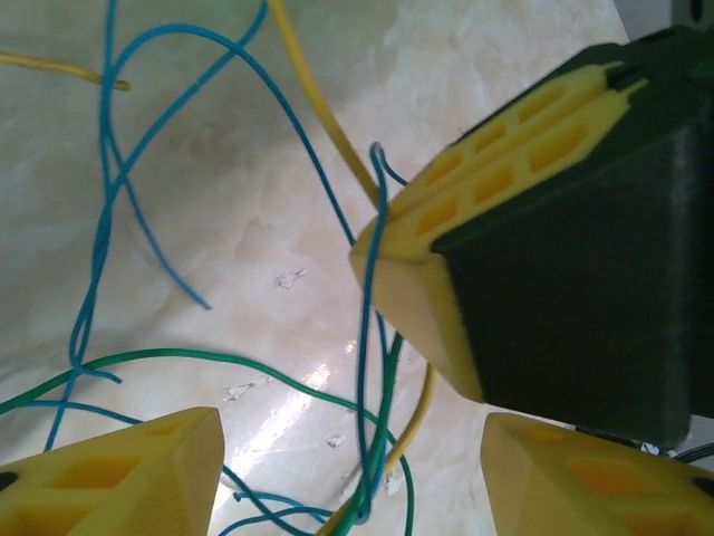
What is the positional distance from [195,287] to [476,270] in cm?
13.4

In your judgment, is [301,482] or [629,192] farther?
[301,482]

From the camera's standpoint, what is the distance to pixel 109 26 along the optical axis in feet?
0.539

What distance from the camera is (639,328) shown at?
0.062 meters

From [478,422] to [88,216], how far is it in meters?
0.224

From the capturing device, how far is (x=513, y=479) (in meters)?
0.079

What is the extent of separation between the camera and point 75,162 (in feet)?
0.506

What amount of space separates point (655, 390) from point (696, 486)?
1.4 centimetres

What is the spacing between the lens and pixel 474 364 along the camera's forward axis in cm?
7.8

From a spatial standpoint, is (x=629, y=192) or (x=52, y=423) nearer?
(x=629, y=192)

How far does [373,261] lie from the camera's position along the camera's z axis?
8.6 cm

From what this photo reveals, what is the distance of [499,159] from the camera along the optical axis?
82mm

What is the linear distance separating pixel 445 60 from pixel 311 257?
0.159 meters

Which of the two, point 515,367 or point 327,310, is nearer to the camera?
point 515,367

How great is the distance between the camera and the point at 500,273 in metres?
0.065

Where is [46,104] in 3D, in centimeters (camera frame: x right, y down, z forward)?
(-10.5, -5.8, 15.1)

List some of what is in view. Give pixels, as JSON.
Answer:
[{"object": "yellow strand", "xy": [422, 408]}]

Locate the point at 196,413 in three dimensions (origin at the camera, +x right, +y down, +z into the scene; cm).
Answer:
(-3.0, 2.8, 8.7)
